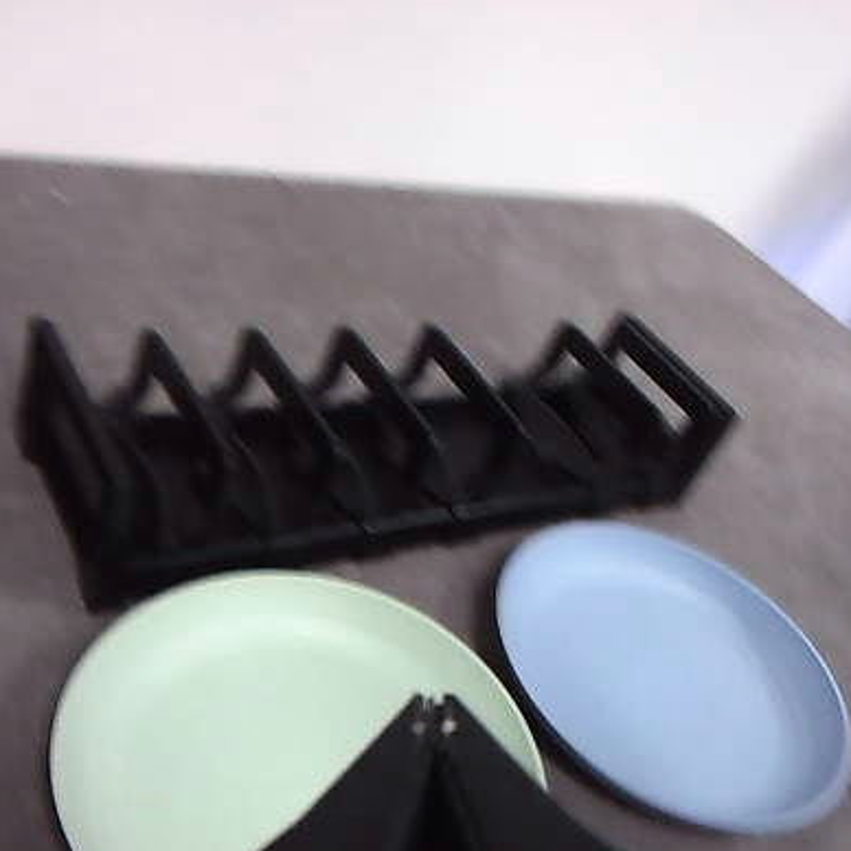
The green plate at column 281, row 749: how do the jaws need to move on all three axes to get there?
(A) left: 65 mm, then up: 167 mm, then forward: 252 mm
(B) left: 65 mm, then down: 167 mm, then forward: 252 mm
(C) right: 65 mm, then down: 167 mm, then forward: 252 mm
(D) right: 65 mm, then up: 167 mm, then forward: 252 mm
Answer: (B)
